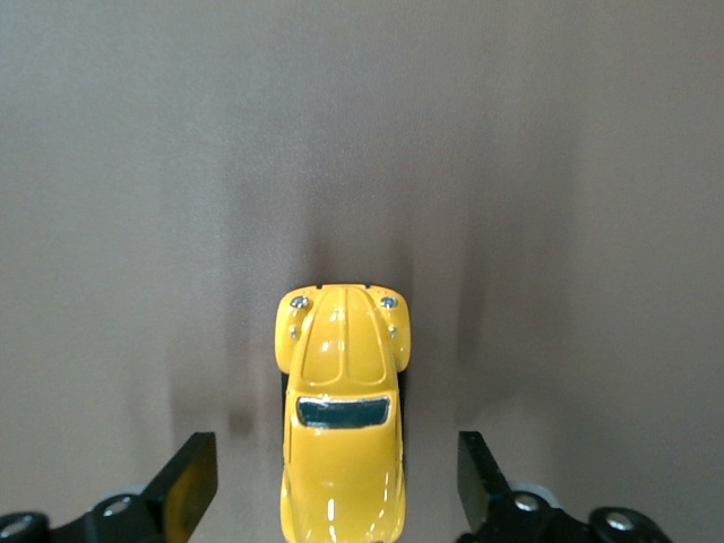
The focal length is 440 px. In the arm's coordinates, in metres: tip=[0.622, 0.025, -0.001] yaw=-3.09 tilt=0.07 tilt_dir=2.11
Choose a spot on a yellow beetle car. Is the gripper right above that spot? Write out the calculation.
Yellow beetle car: pixel (343, 334)
Where the gripper would land: (337, 442)
Error right in the image ~ 0.003 m
Error up in the image ~ 0.046 m
Image right, in the arm's axes = (cos(yaw), sin(yaw)) = (cos(-3.09), sin(-3.09)) = (-0.999, -0.052)
Image up, in the arm's axes = (-sin(yaw), cos(yaw)) = (0.052, -0.999)
Move = error right * image right + error up * image up = 0.003 * (-0.999, -0.052) + 0.046 * (0.052, -0.999) = (-0.001, -0.046) m
Target = tip + move = (0.622, 0.025) + (-0.001, -0.046) = (0.621, -0.021) m
Distance to move = sqrt((-0.001)**2 + (-0.046)**2) = 0.046 m
Lined up (within 0.02 m)? 0.046 >= 0.02, so no
